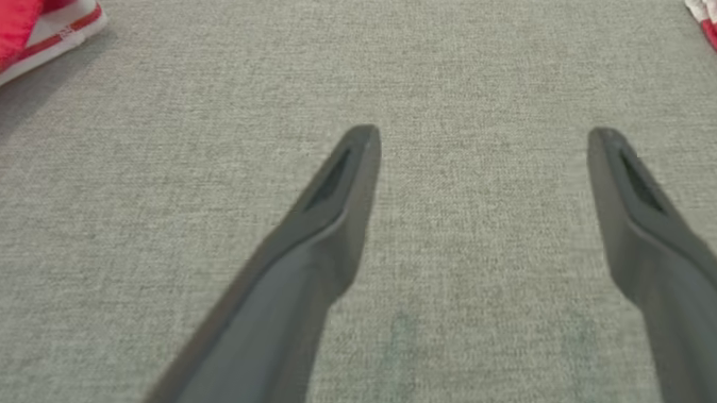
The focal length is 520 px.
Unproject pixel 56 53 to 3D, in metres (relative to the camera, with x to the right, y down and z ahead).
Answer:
(-0.120, -0.060, 0.226)

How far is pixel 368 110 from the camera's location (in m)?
0.193

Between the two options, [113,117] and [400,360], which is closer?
[400,360]

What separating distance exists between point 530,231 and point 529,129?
4.2 centimetres

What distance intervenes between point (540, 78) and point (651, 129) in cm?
4.7

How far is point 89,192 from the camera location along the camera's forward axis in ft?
0.610

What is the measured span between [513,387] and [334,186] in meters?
0.079

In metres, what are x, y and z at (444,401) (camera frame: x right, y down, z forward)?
(0.022, 0.050, 0.138)

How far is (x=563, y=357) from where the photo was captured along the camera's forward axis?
138 mm

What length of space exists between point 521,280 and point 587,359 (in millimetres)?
27

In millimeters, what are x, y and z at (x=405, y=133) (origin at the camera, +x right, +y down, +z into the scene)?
(17, -24, 185)

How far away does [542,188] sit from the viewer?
165 mm

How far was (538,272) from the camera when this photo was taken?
15.1 cm

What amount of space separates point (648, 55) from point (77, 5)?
0.765 ft

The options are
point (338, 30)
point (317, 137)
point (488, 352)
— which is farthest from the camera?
point (338, 30)

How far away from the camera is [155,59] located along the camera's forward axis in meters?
0.223

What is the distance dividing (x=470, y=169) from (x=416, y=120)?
2.9 centimetres

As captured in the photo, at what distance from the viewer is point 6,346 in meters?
0.160

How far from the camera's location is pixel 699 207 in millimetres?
154

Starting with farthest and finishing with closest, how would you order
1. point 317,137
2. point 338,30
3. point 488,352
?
point 338,30
point 317,137
point 488,352

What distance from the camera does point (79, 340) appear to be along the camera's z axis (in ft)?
0.520

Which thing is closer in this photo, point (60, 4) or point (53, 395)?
point (53, 395)

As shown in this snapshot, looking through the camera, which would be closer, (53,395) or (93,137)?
(53,395)
